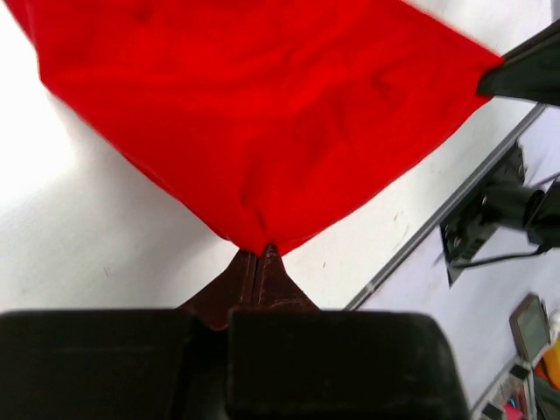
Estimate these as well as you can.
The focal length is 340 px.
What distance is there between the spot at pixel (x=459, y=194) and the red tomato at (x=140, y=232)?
I can't answer that: there isn't a red tomato in the photo.
Give a pixel on the cloth, and its distance along the optical axis in cm.
(x=263, y=105), 24.0 centimetres
